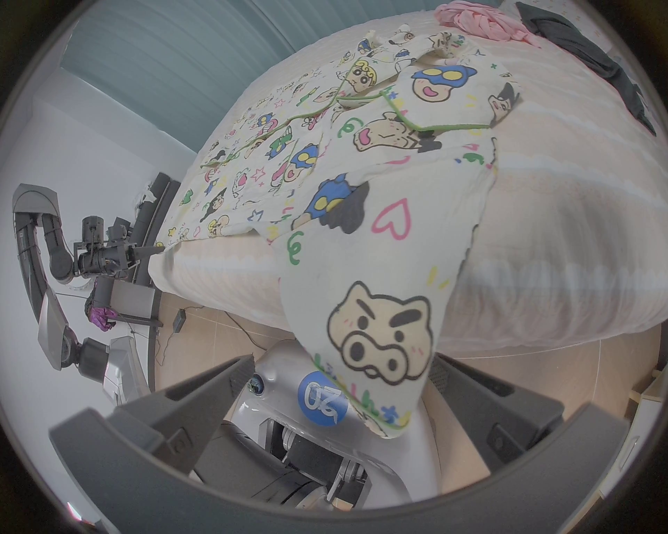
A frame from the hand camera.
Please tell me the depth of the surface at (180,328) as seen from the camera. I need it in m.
1.136 m from the camera.

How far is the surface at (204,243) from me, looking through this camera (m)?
It's roughly 0.230 m from the lens.

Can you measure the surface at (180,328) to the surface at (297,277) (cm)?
Roughly 166.1 cm in a straight line.

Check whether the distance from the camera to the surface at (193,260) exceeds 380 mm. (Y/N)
N

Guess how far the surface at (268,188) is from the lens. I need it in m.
That's 0.179 m.

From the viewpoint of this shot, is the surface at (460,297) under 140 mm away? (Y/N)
Y

